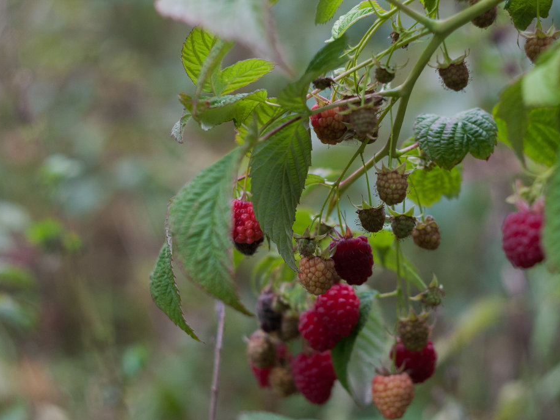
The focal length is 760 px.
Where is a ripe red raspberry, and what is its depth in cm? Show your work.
Position in the image: (523, 238)
Edges: (523, 267), (524, 209)
Size in the image = √((524 − 523)² + (267 − 209)²) = 58 px
True size ≈ 2.0 cm
Depth = focal length × true size ÷ size in the image = 760 × 2.0 ÷ 58 = 26.2 cm
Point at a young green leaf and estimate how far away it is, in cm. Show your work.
Position in the image: (207, 230)
Edges: (204, 170), (212, 294)
Size in the image = √((212 − 204)² + (294 − 170)²) = 124 px
True size ≈ 3.8 cm
Depth = focal length × true size ÷ size in the image = 760 × 3.8 ÷ 124 = 23.3 cm
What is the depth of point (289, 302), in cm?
33.9
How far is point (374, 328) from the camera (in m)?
0.34
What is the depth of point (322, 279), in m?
0.28
